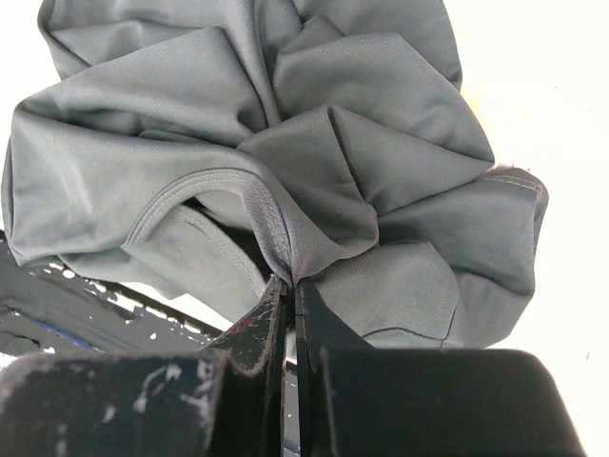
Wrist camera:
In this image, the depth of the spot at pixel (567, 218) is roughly 20.8 centimeters.
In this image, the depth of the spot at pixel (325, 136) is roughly 17.8 centimeters.
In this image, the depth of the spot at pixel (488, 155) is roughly 19.7 centimeters.
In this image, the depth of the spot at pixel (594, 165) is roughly 20.0 centimeters.
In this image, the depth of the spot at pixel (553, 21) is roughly 19.3 centimeters.
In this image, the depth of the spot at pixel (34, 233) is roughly 24.5 centimeters.
